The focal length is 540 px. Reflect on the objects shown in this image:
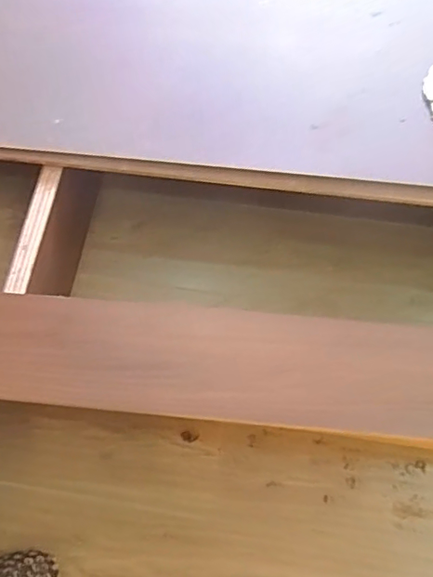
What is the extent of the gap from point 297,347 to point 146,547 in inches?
17.18

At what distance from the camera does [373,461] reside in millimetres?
935

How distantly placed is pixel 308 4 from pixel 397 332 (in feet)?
2.11

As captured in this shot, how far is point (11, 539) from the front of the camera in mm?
919

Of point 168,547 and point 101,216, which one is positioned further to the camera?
point 101,216

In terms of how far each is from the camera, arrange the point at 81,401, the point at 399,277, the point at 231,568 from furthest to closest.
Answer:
the point at 399,277
the point at 231,568
the point at 81,401

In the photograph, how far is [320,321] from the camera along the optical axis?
0.79 m

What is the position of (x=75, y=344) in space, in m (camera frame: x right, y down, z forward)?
(-0.202, 0.080, 0.781)

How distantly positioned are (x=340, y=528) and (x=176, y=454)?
299 mm

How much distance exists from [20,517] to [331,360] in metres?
0.60

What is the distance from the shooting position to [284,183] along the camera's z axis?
0.89 metres

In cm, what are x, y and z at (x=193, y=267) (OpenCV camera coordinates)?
(-4.6, -4.3, 108.6)

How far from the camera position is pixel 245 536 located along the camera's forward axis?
0.91 metres

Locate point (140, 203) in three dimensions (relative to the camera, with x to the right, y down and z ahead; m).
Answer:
(-0.156, -0.177, 1.113)

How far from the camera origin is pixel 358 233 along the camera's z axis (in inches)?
41.43

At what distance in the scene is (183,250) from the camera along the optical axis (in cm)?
108.8

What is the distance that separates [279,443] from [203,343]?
0.28 m

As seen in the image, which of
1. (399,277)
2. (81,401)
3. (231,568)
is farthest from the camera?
(399,277)

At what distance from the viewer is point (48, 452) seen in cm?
96.3

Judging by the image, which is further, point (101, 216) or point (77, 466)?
point (101, 216)

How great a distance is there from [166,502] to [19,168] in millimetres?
725

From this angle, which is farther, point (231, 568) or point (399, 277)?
point (399, 277)

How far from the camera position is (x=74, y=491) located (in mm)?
938
